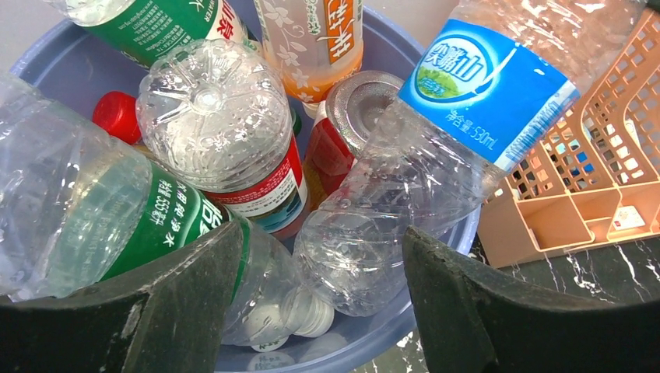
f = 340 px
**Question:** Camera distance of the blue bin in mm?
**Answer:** 174 millimeters

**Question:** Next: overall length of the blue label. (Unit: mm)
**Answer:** 47 millimeters

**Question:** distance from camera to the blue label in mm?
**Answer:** 102 millimeters

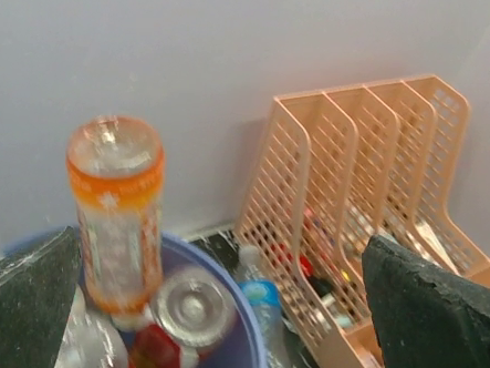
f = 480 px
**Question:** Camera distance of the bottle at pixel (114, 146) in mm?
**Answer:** 315 millimeters

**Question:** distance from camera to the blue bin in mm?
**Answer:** 398 millimeters

